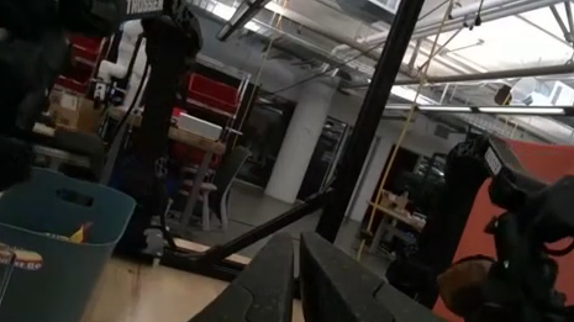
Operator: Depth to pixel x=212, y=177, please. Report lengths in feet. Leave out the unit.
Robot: 9
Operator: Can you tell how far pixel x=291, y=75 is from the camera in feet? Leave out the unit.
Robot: 16
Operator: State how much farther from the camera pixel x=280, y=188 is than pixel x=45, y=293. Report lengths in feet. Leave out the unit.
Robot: 15
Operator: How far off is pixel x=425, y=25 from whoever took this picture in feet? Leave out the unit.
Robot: 13
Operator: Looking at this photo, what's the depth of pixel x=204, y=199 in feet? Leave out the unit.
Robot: 9
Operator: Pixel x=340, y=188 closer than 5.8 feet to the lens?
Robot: yes
